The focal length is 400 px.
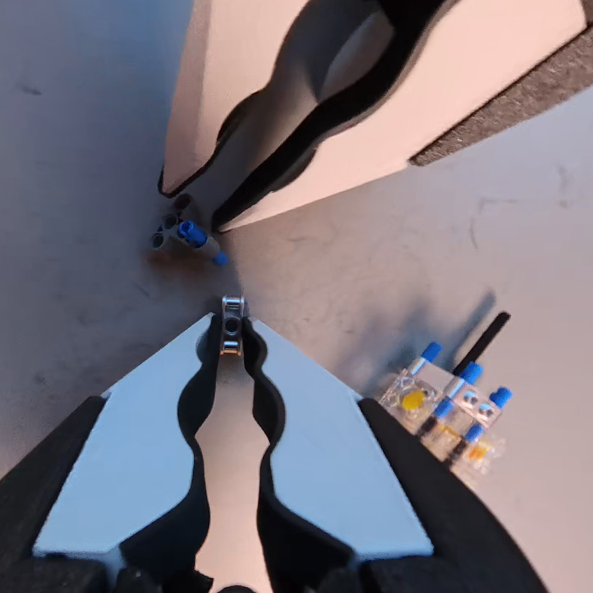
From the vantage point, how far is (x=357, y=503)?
0.068m

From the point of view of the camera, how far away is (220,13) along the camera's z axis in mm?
95

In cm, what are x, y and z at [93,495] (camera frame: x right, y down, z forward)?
(-3.7, 3.6, 6.2)

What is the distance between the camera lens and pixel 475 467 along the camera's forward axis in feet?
0.503

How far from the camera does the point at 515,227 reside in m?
0.182

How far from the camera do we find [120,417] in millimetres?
81

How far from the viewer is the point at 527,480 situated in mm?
187

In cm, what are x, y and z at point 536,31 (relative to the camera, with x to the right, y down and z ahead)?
(4.8, -5.2, 10.3)

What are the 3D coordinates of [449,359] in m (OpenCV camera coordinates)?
(0.062, 0.029, 0.176)

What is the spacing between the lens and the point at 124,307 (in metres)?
0.142

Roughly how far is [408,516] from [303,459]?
0.021 metres

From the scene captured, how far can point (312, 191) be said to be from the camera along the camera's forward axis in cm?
12.8

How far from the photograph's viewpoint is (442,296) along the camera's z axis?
175 mm

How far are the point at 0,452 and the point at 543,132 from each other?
0.797 ft
